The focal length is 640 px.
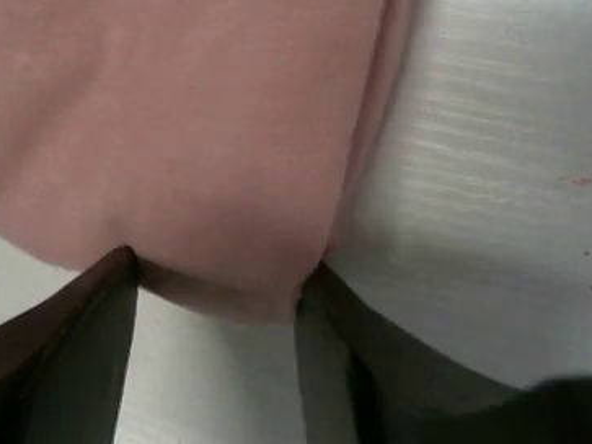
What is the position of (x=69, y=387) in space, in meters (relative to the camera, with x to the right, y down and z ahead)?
(-0.031, 0.023, 0.086)

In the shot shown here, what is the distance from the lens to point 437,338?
5.51 inches

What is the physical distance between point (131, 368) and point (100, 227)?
0.05m

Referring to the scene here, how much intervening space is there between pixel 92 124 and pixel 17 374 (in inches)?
3.44

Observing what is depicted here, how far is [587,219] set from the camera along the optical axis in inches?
4.76

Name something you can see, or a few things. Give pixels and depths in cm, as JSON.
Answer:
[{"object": "pink t-shirt", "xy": [129, 5], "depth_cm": 13.8}]

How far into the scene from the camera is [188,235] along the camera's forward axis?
0.14 meters

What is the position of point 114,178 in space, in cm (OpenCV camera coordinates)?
(-4.3, -1.0, 14.7)

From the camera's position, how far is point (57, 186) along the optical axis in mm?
157

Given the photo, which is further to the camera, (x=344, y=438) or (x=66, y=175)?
(x=66, y=175)

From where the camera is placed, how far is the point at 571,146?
11.8 centimetres

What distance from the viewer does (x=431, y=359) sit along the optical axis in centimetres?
8.7

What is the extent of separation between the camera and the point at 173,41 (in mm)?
136

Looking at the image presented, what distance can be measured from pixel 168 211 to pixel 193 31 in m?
0.04

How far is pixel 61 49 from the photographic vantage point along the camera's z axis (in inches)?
5.80

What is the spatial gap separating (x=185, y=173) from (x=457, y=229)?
0.06m

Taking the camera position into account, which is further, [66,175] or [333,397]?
[66,175]

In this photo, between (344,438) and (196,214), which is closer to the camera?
(344,438)
